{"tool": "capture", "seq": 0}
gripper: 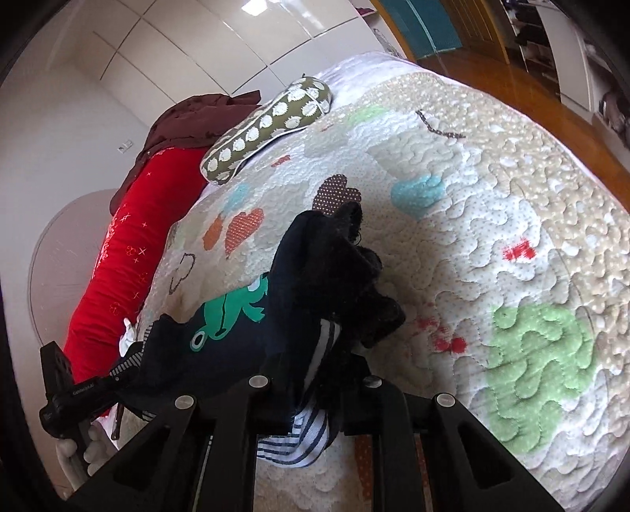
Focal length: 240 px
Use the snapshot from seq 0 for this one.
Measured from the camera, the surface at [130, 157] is 1483 millimetres away.
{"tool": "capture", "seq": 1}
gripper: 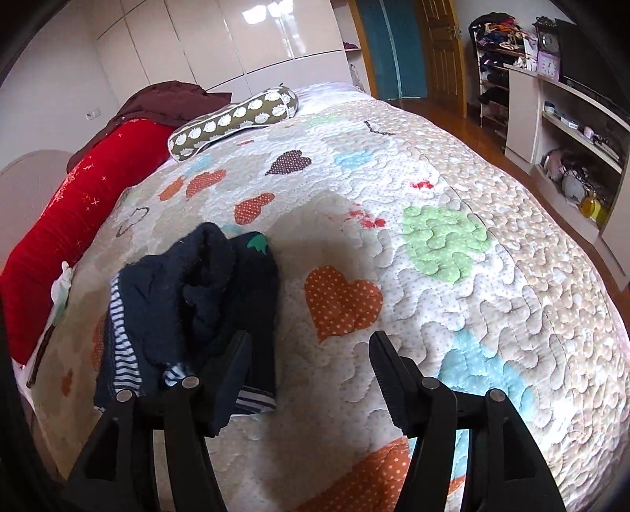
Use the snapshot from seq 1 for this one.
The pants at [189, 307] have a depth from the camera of 131 millimetres.
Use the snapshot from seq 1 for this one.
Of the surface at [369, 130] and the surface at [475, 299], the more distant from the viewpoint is the surface at [369, 130].
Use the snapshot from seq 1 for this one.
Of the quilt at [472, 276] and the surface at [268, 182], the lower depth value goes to the quilt at [472, 276].
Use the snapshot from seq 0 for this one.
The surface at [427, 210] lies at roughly 178 millimetres from the camera.
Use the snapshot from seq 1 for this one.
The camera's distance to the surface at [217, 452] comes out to 114 millimetres.
